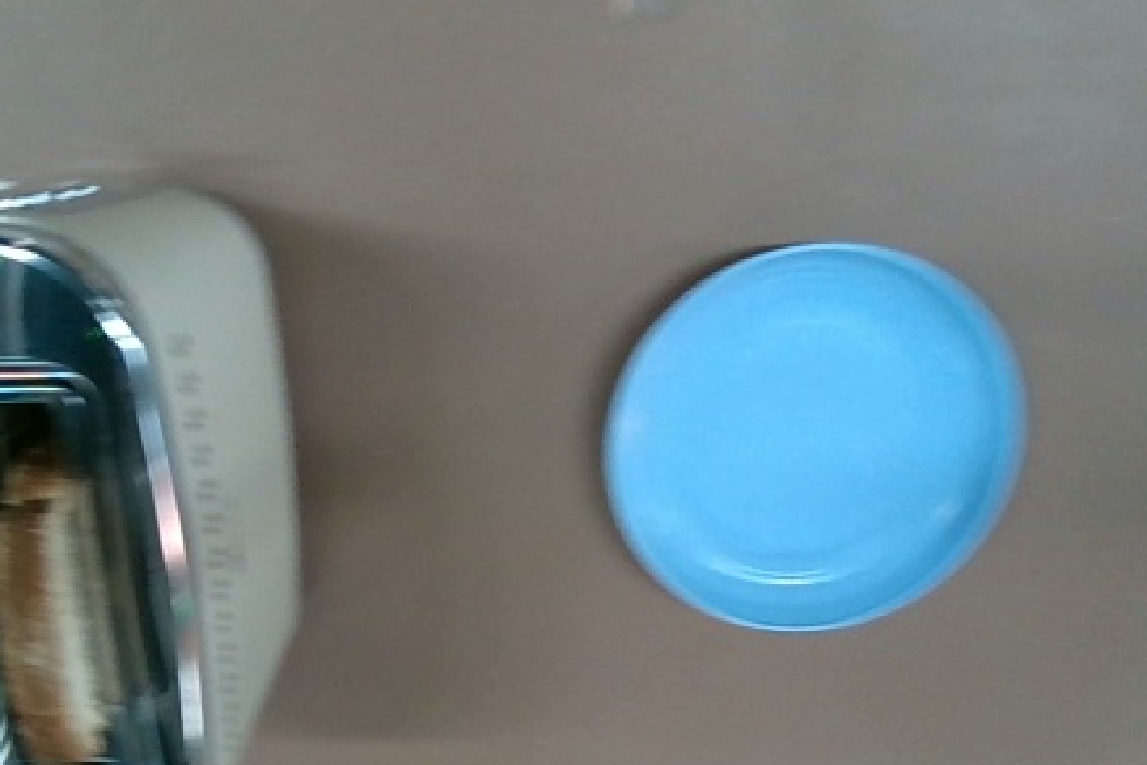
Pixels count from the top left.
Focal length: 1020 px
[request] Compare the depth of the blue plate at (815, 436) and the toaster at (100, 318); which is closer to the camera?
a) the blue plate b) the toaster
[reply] b)
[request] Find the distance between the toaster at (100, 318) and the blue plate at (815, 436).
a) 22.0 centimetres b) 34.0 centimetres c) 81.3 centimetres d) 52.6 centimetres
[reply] b)
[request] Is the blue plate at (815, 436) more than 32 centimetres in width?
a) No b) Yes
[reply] a)
